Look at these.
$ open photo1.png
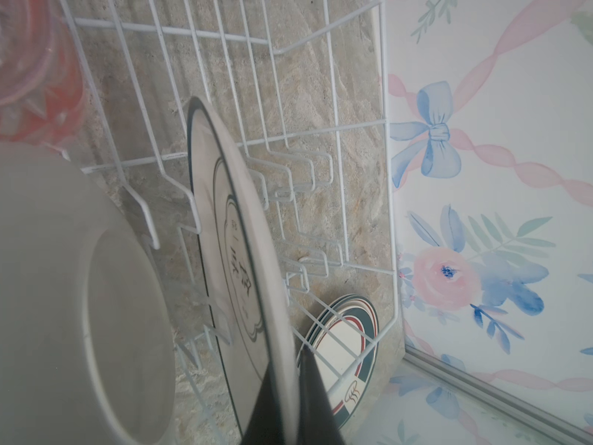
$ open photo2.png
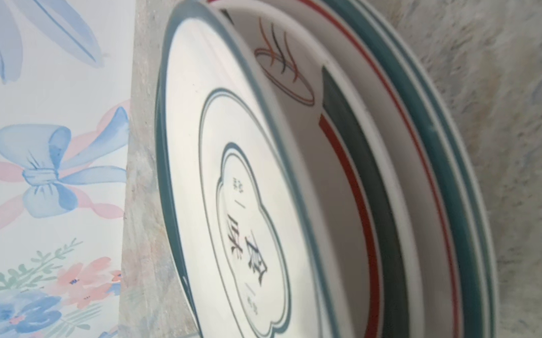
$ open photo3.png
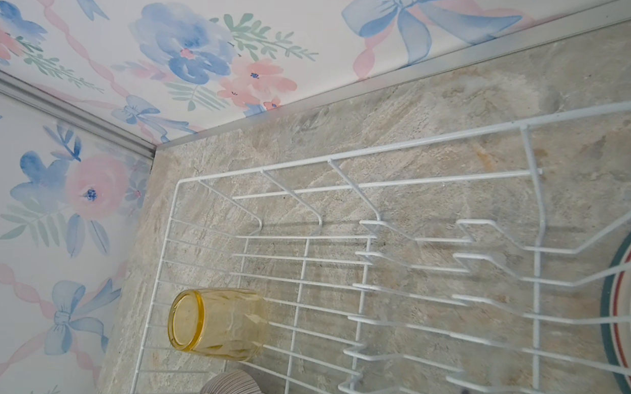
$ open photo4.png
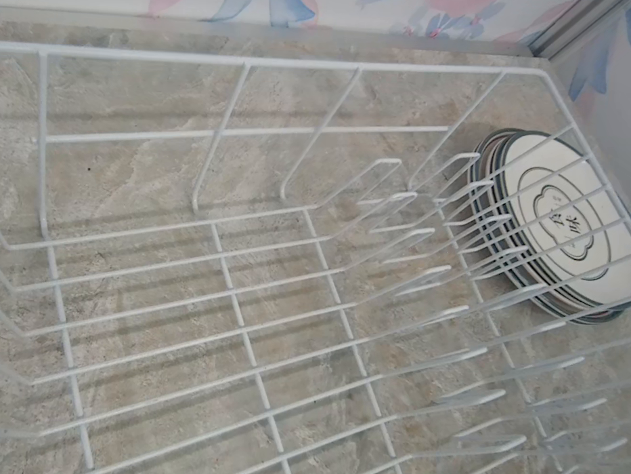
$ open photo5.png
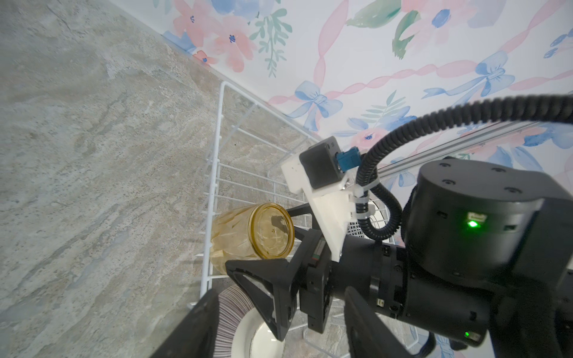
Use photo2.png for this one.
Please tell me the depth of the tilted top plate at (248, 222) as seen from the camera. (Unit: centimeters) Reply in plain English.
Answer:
The scene depth at the tilted top plate at (248, 222) is 13.9 cm.
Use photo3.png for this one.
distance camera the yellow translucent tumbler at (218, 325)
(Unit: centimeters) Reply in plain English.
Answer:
The yellow translucent tumbler at (218, 325) has a depth from the camera of 35.4 cm.
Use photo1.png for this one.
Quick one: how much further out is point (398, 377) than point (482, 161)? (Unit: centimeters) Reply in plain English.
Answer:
The depth of point (398, 377) exceeds that of point (482, 161) by 23.7 cm.
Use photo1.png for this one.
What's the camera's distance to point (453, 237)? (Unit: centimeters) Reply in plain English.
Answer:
Point (453, 237) is at a depth of 46.4 cm.
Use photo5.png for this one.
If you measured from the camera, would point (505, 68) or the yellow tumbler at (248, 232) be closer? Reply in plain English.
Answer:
Between point (505, 68) and the yellow tumbler at (248, 232), the one that comes first in depth is the yellow tumbler at (248, 232).
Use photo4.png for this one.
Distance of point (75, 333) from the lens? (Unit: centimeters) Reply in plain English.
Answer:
The camera sees point (75, 333) at a depth of 25.1 cm.
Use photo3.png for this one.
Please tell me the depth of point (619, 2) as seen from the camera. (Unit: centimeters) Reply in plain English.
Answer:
Looking through the camera, point (619, 2) is about 32.4 cm away.
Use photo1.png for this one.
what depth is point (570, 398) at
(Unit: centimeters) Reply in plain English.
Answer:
Point (570, 398) is at a depth of 43.8 cm.
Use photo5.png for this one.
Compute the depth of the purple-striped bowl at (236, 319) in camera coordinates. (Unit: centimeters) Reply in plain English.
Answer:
The purple-striped bowl at (236, 319) appears at a camera distance of 21.7 cm.
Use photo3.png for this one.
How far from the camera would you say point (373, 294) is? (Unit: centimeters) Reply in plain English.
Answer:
Seen from the camera, point (373, 294) lies at a depth of 36.4 cm.
